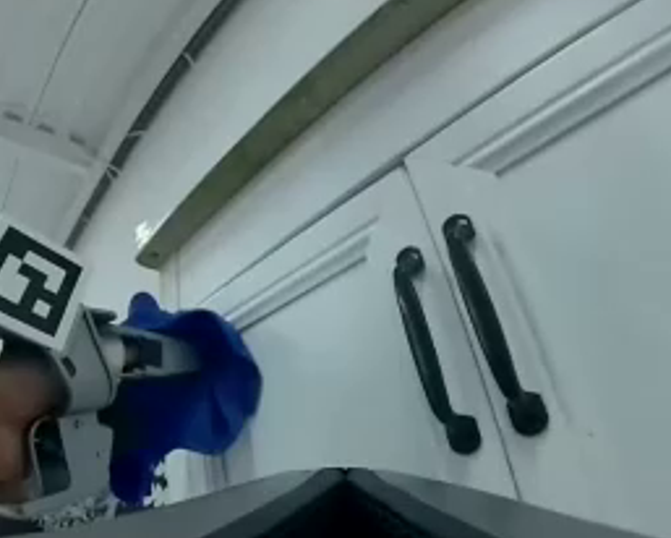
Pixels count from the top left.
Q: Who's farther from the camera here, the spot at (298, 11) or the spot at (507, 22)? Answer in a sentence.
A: It would be the spot at (298, 11).
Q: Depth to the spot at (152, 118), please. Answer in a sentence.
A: I'd estimate 7.9ft.
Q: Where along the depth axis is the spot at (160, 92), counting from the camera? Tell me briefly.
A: About 7.6ft.
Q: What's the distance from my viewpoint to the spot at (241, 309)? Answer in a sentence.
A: It's roughly 1.1ft from the lens.
